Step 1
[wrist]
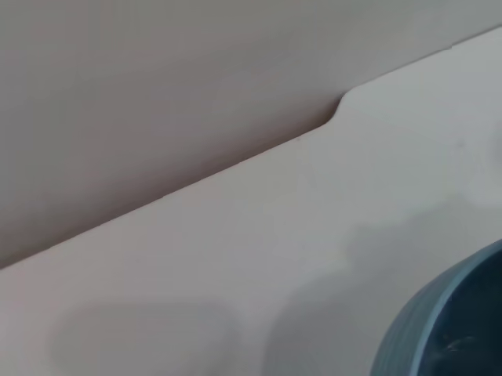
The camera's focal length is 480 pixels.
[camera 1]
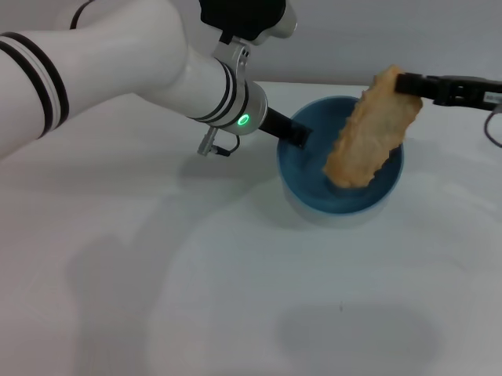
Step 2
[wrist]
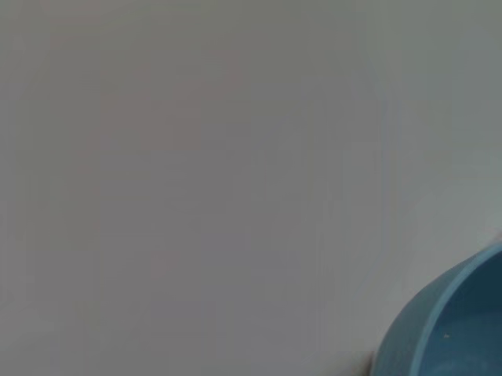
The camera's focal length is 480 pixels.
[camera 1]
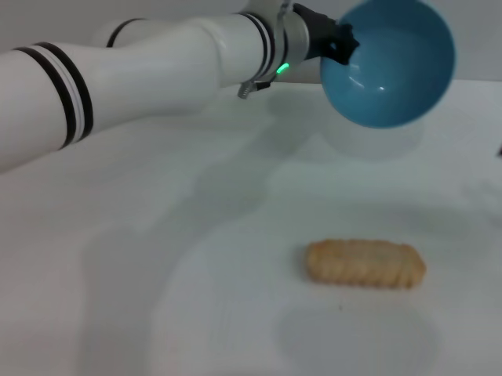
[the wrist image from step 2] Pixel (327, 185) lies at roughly 37 centimeters from the camera.
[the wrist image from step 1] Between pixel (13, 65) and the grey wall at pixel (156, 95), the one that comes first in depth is pixel (13, 65).
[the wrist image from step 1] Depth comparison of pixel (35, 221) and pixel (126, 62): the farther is pixel (35, 221).
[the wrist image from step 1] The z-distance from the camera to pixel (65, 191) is 32 centimeters.
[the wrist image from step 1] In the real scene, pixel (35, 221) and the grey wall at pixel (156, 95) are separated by 12 centimeters, point to point.
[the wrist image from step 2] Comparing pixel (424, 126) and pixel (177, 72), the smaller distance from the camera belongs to pixel (177, 72).
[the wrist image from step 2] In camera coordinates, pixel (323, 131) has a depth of 36 centimeters.
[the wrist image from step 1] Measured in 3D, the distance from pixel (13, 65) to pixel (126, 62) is 6 centimeters.
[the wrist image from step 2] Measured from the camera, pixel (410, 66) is 40 centimeters away.
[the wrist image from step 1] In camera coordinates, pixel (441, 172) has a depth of 40 centimeters.
